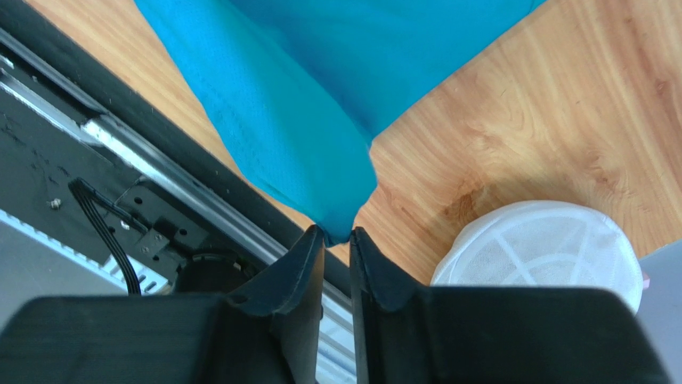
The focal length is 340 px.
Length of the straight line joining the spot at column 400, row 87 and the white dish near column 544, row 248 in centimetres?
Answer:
~15.0 centimetres
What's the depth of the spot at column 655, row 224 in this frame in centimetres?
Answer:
~28.3 centimetres
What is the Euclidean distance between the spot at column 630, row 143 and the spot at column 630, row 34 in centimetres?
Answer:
~7.9 centimetres
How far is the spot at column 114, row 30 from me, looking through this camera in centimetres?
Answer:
~20.7 centimetres
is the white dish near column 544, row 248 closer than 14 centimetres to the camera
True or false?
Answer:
false
